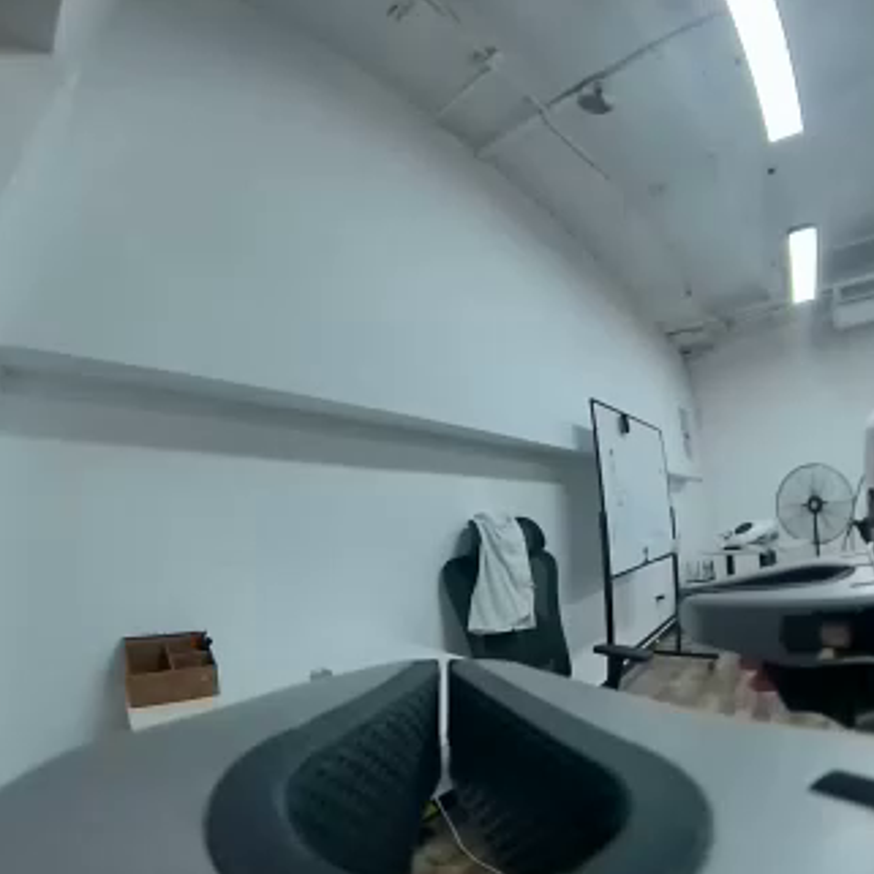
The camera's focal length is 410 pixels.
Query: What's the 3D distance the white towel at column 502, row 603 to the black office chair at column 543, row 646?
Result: Around 275 millimeters.
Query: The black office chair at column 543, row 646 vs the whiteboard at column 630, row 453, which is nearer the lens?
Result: The black office chair.
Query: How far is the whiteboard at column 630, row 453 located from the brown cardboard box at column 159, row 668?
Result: Around 2475 millimeters.
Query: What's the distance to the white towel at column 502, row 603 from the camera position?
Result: Around 1483 millimeters.
